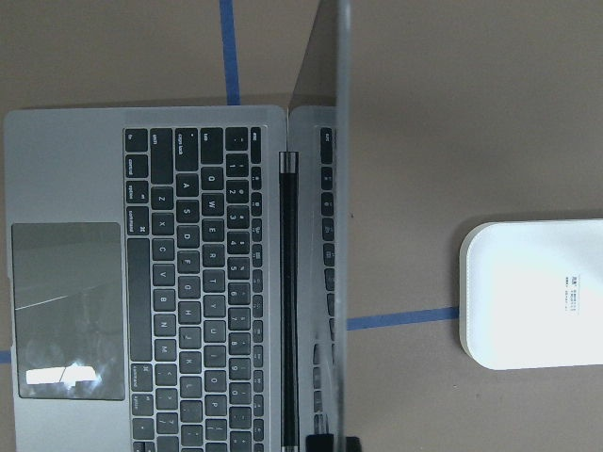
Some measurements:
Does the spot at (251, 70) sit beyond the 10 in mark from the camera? yes
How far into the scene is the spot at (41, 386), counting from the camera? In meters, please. Maybe 0.340 m.
